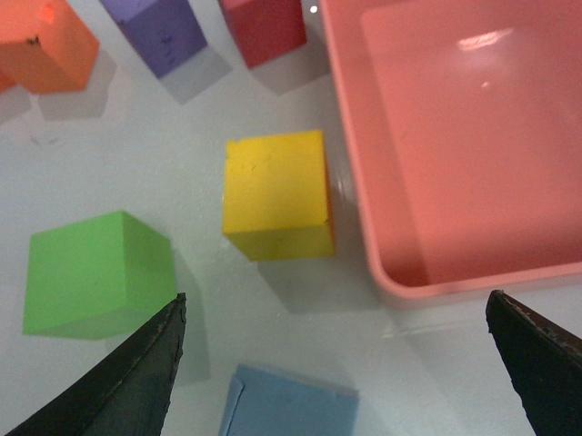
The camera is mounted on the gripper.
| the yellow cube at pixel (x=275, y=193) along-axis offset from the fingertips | 4.4 inches. |
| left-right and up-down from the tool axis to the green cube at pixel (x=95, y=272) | Left by 4.7 inches, down by 2.3 inches. |
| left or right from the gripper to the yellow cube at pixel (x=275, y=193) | Left. |
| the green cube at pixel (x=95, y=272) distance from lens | 8.1 inches. |
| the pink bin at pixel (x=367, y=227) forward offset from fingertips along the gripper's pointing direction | 2.0 inches. |
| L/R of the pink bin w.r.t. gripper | Right. |
